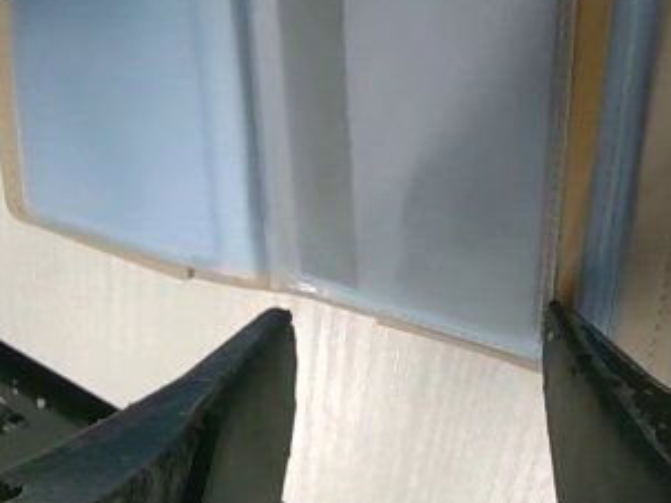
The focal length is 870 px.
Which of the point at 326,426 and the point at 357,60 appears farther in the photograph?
the point at 326,426

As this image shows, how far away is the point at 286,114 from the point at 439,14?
0.039 meters

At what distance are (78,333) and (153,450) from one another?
0.532 feet

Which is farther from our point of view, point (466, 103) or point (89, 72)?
point (89, 72)

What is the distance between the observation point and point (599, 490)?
3.92 inches

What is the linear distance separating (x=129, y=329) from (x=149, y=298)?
15 millimetres

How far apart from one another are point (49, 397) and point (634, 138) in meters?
0.197

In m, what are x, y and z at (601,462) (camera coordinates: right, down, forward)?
(0.031, 0.024, 0.098)

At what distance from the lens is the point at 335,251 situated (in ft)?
0.569

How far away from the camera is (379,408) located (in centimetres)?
19.2

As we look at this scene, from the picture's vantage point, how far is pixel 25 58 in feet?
0.652

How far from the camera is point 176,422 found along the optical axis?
0.096 m

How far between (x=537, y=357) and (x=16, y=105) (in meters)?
0.133

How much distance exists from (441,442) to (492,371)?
1.00 inches

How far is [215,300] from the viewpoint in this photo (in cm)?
20.5

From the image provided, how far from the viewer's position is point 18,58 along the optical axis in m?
0.200

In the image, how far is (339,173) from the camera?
0.164 m

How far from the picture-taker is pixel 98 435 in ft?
0.313

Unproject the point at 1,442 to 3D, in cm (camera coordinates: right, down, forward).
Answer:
(-10.4, 5.9, 29.0)

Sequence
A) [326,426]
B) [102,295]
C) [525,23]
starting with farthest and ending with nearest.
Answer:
[102,295] > [326,426] > [525,23]

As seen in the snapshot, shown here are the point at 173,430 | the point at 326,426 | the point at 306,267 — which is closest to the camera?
the point at 173,430

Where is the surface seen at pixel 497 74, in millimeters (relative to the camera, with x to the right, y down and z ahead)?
(26, -28, 136)

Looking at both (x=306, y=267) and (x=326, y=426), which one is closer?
(x=306, y=267)
